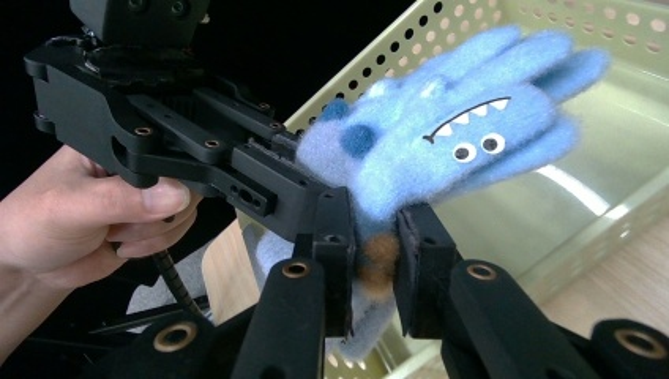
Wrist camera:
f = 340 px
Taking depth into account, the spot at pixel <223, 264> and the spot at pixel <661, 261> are 36.0 cm apart.
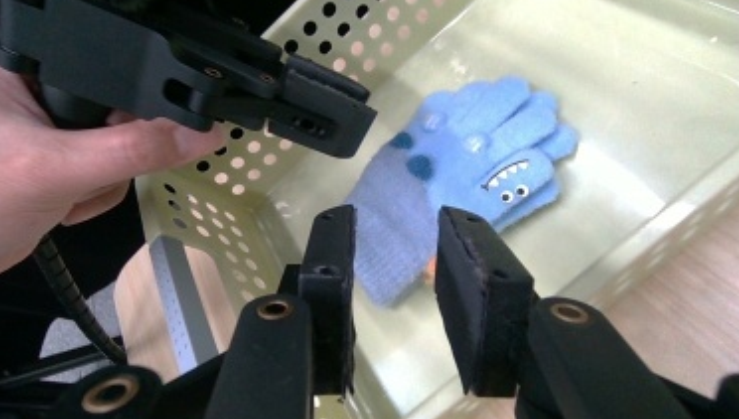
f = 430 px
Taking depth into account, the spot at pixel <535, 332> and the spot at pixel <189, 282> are 17.7 cm apart.
